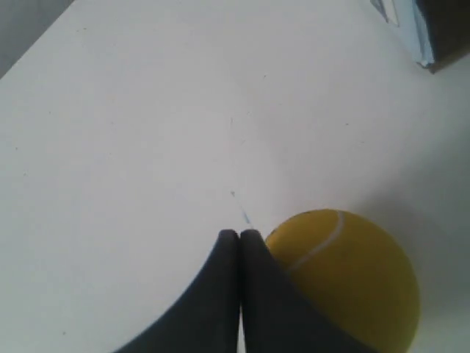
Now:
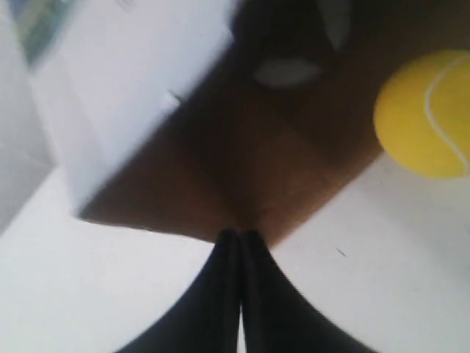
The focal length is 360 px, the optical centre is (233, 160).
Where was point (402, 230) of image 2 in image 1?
out of view
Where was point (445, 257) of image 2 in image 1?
out of view
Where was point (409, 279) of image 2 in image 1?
out of view
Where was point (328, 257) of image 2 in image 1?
out of view
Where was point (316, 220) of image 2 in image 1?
out of view
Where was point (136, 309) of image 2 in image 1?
[195, 159]
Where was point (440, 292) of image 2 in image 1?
out of view
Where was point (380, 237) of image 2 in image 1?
out of view
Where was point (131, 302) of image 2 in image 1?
[187, 151]
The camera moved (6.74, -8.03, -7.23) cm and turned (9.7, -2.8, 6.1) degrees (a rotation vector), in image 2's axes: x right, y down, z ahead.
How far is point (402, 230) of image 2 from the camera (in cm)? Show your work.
Same point in image 1: out of view, so can't triangulate
Estimated depth ≈ 20.4 cm
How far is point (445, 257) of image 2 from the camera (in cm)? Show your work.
Same point in image 1: out of view, so can't triangulate
Estimated depth ≈ 19.0 cm
